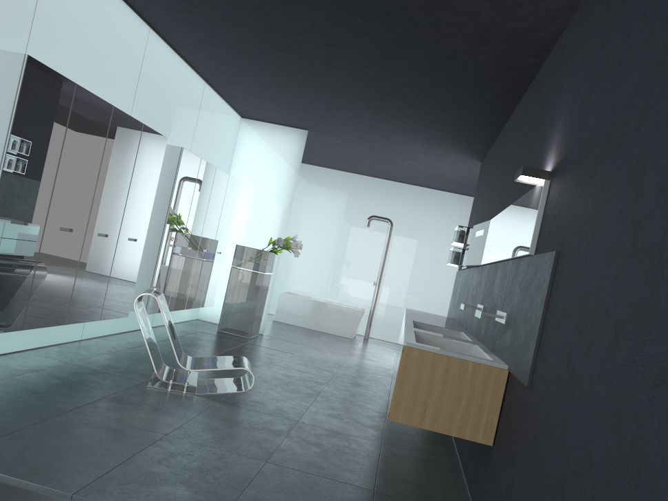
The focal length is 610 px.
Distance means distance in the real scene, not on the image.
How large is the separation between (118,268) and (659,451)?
20.0 ft

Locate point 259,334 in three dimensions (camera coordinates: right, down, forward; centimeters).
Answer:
(-134, 151, 1092)

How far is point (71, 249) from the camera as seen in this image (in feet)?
19.1

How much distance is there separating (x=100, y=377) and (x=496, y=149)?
5873 mm

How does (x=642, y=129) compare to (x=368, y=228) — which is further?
(x=368, y=228)

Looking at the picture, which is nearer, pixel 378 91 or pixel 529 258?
pixel 529 258

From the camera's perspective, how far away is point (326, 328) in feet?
44.1

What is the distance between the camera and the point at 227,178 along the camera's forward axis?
9.84 metres

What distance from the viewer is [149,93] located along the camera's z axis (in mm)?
7533

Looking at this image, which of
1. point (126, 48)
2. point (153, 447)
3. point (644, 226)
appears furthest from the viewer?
point (126, 48)

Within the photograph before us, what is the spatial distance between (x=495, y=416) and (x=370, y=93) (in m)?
4.99

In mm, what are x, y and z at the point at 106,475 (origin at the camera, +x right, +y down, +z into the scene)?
(-1347, 1329, 3573)

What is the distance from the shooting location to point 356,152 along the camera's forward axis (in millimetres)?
12190

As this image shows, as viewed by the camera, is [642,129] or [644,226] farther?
[642,129]

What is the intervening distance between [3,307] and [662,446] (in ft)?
16.0

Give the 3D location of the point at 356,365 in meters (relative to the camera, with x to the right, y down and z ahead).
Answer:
(0.36, 1.86, 9.82)

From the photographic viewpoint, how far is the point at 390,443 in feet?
18.4

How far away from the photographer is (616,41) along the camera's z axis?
328 cm

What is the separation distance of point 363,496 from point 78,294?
361 cm

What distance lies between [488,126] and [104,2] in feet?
16.3

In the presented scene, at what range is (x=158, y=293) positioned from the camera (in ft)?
19.8

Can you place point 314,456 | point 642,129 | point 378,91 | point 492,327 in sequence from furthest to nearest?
1. point 378,91
2. point 492,327
3. point 314,456
4. point 642,129

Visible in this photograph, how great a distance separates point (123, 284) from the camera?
7.02 meters
